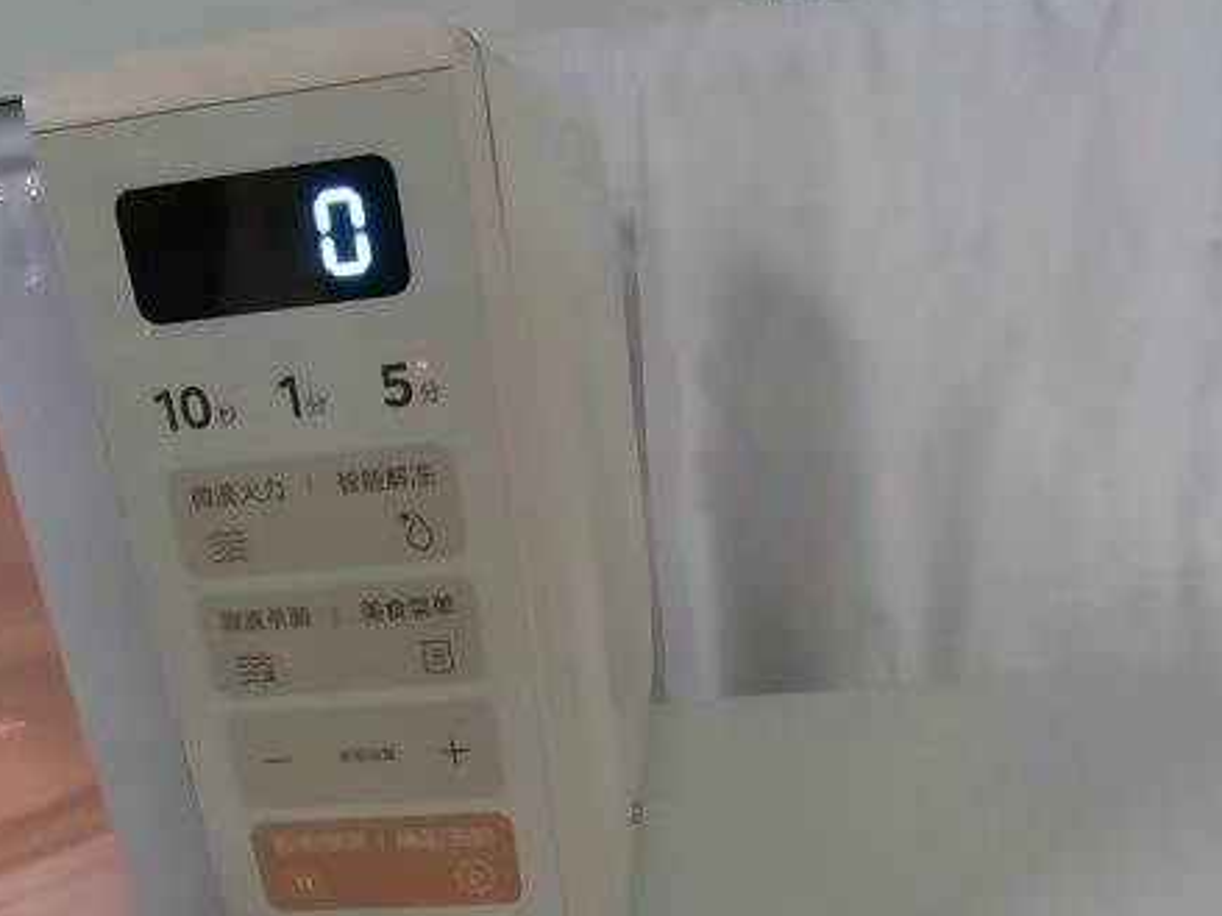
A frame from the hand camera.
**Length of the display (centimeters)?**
close to 5.1 cm

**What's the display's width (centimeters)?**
About 2.3 cm.

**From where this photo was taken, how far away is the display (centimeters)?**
19.4 cm, roughly.

